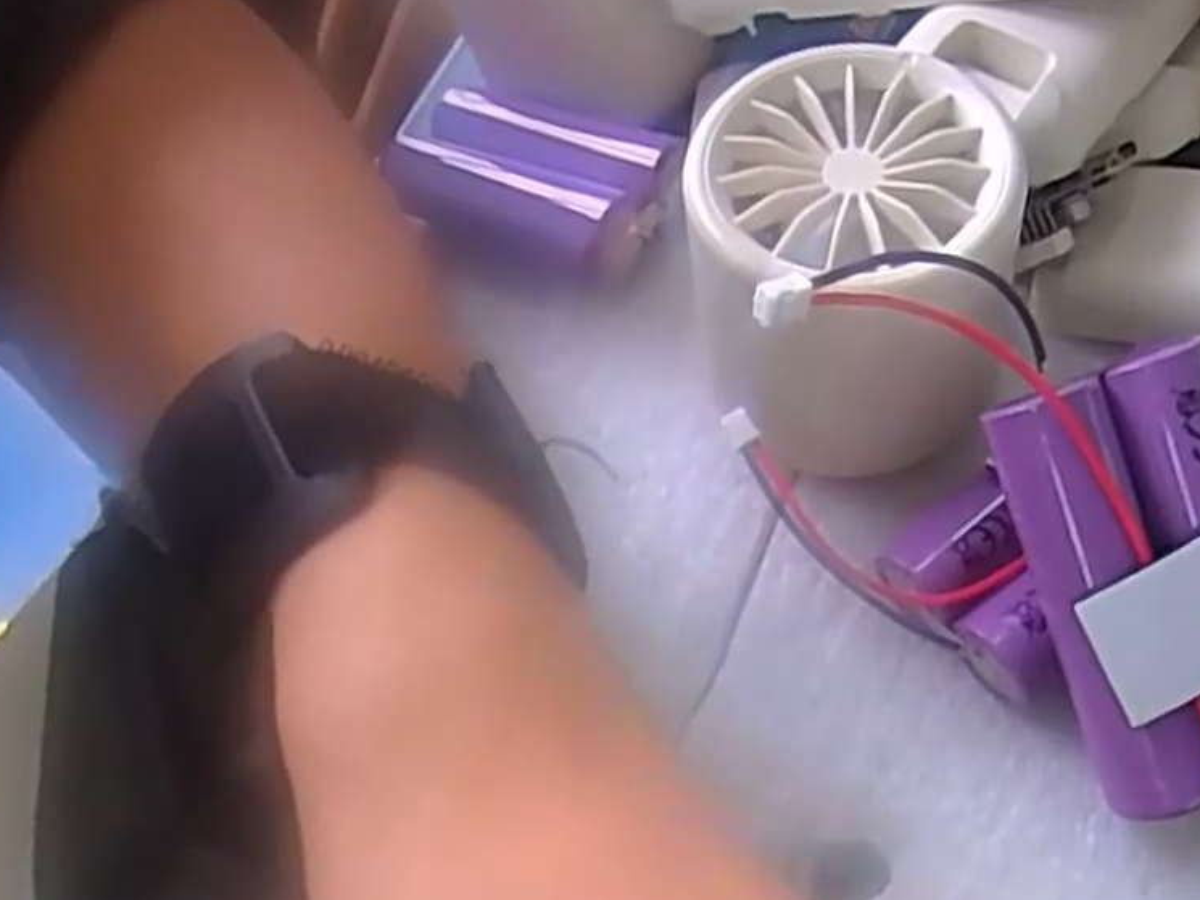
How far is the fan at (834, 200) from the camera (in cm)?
21.3
